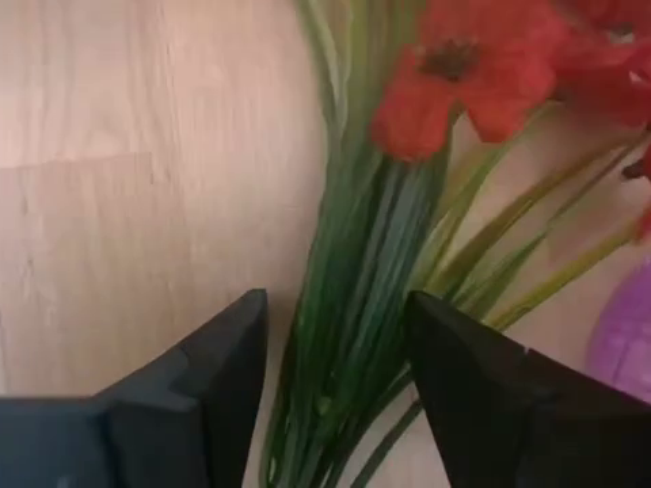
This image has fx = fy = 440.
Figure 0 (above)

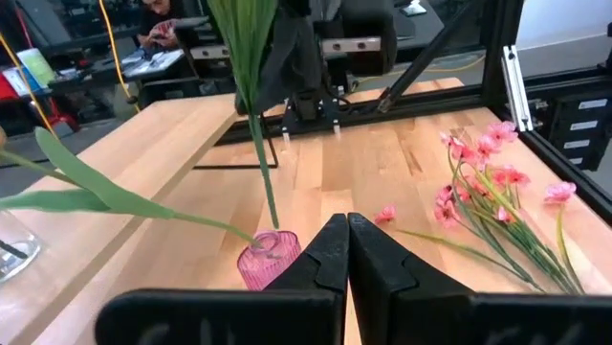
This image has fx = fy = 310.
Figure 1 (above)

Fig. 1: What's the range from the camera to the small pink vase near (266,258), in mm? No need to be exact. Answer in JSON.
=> {"value_mm": 308}
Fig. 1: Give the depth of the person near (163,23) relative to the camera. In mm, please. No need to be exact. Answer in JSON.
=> {"value_mm": 2081}
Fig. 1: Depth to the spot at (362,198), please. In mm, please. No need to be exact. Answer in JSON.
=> {"value_mm": 458}
